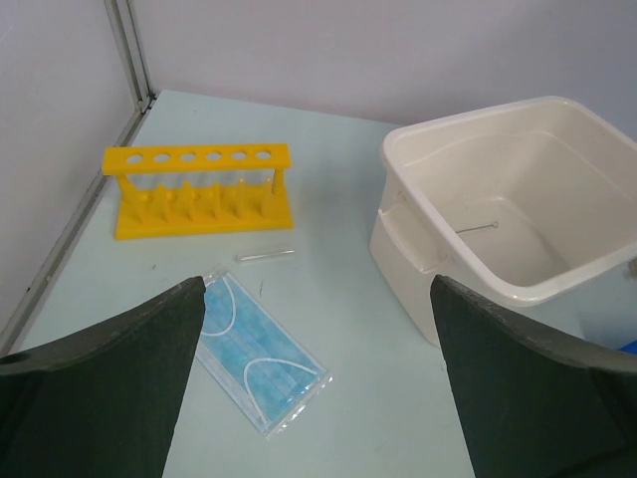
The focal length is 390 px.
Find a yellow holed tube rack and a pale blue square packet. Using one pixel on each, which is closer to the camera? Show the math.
Yellow holed tube rack: at (186, 209), depth: about 53.6 cm
Pale blue square packet: at (269, 373), depth: about 43.2 cm
Compare the depths: 43.2 < 53.6
Closer: pale blue square packet
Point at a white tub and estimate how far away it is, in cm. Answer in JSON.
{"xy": [540, 168], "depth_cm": 58.2}
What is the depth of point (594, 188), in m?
0.527
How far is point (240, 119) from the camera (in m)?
0.687
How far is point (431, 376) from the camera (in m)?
0.454
